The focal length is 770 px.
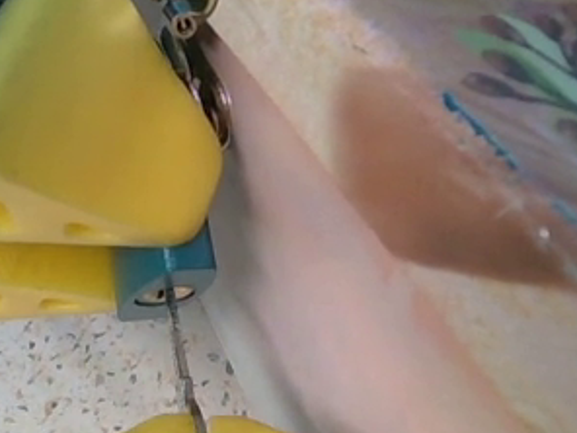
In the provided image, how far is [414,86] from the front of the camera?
6.6 centimetres

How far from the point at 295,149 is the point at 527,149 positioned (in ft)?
0.126

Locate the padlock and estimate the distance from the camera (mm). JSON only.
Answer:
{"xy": [164, 277], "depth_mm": 104}

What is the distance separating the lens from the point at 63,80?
0.272 feet

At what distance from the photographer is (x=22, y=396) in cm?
21.3

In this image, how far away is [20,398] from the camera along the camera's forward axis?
213 mm

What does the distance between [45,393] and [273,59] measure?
15.7 centimetres

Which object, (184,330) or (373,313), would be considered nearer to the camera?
(373,313)

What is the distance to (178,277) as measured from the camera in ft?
0.343

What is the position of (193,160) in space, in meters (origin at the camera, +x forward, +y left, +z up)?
(0.101, 0.013, 0.007)

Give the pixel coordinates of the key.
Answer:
(186, 385)

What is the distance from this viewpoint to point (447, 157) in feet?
0.208

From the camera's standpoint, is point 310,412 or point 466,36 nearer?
point 466,36

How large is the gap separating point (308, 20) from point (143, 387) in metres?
0.151

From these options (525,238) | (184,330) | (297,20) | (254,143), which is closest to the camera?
(525,238)

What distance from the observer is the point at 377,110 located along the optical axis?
0.233ft

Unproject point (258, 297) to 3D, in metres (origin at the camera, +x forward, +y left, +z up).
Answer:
(0.126, 0.005, -0.013)

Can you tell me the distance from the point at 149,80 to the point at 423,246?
0.044 meters

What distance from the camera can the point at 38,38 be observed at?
0.081 meters
